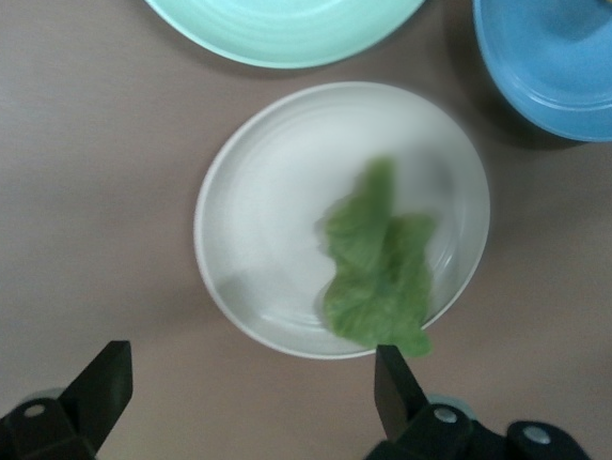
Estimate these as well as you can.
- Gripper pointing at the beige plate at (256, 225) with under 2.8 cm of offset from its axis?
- Nope.
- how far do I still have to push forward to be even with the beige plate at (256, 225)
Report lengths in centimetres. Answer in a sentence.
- Along where the gripper points, the separation between its tips and the beige plate at (256, 225) is 13.1 cm.
